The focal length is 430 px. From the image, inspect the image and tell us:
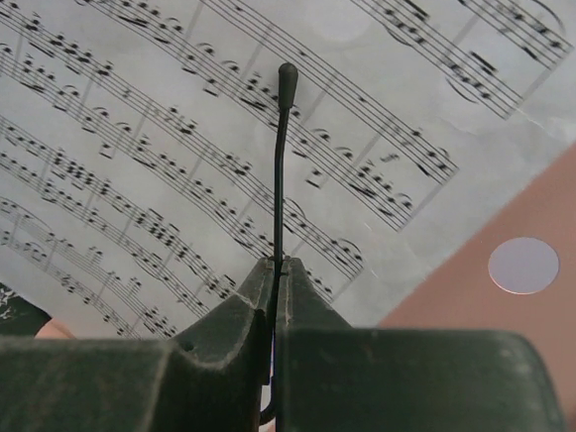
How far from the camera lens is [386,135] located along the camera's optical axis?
0.134 metres

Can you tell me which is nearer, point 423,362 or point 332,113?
point 423,362

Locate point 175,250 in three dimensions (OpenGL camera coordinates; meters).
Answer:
(-0.044, -0.014, -0.172)

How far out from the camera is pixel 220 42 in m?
0.138

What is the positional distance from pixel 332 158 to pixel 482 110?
47 mm

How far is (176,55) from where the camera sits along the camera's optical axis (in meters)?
0.144

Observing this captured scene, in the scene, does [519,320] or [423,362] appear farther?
[519,320]

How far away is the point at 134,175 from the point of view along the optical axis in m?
0.165

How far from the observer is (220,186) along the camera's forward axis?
0.158 metres

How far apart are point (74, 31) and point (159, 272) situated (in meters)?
0.094

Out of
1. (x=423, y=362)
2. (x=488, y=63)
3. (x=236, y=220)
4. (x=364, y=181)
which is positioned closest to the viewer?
(x=423, y=362)

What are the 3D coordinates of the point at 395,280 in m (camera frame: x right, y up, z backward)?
(0.037, -0.022, -0.147)

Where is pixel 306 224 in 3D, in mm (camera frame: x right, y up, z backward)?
(7, -3, -152)

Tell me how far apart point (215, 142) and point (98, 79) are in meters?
0.047

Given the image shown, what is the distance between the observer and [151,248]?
0.575 ft

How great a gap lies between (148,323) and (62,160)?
0.077 metres

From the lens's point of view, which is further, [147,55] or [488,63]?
[147,55]

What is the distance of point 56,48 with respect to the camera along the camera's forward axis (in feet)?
0.499

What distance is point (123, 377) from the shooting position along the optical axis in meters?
0.033

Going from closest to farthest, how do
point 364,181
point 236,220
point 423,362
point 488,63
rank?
point 423,362, point 488,63, point 364,181, point 236,220

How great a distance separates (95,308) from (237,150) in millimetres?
105

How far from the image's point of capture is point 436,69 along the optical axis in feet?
0.405
